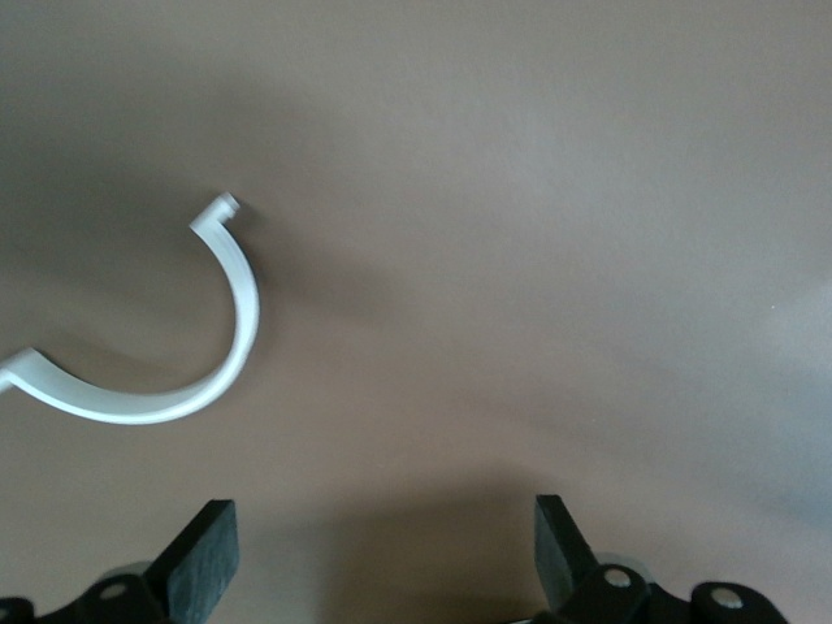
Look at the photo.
- Which way is the curved strip, left or right of the gripper jaws?
- Left.
- Along the direction of approach, how far does the curved strip lie ahead of the tips?
- 16.2 centimetres.
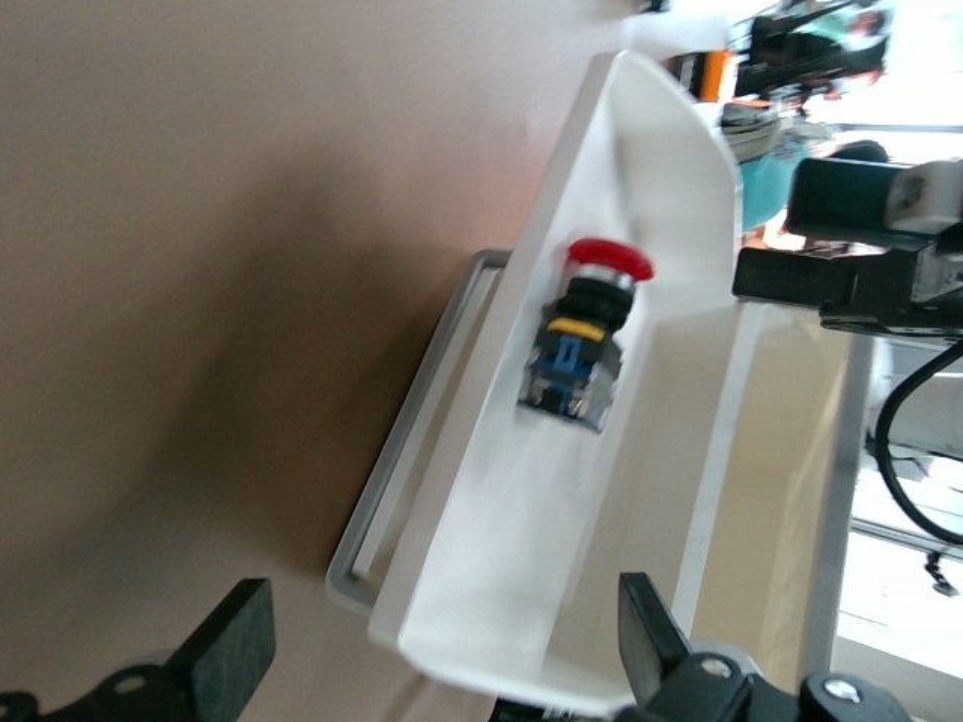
- Which way is the red-capped button, left or right of the gripper jaws?
- Right.
- Along the direction of approach, how far does the red-capped button lie ahead of the tips?
- 14.1 centimetres.
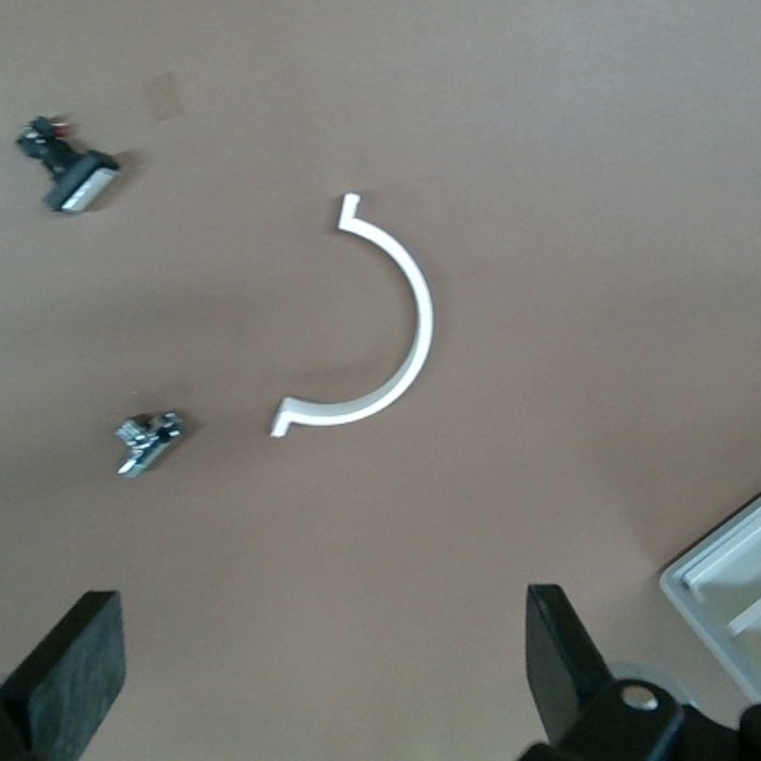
- Which way is the curved strip, left or right of the gripper jaws?
- Left.
- Along the direction of approach, how far does the curved strip lie ahead of the tips?
- 37.3 centimetres.
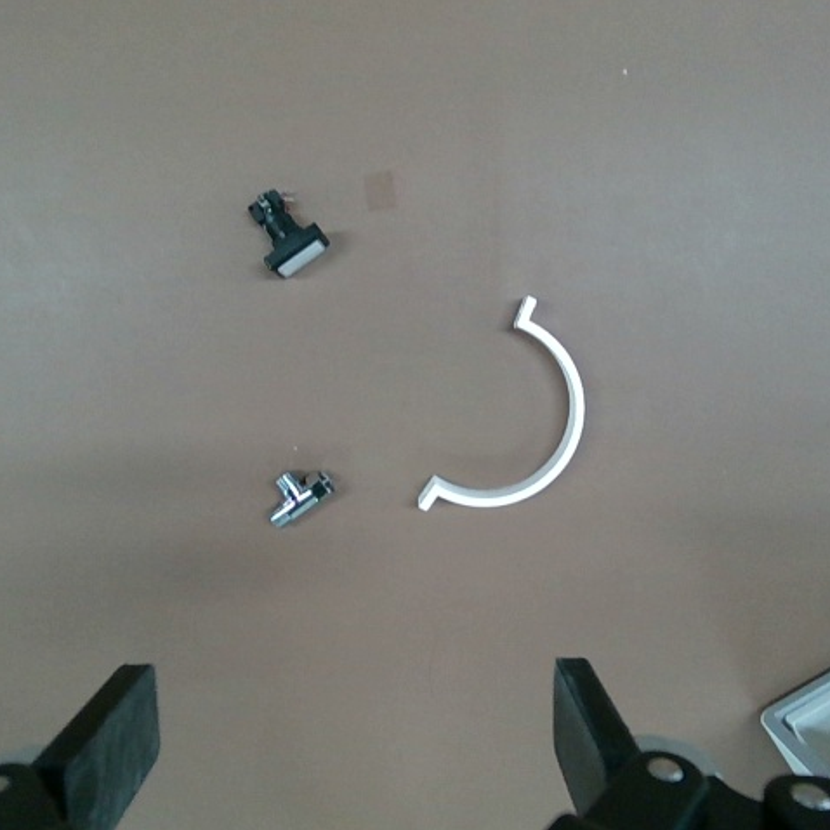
- Which way is the curved strip, left or right of the gripper jaws?
- Right.
- Along the direction of approach, how far does the curved strip lie ahead of the tips?
- 40.0 centimetres.
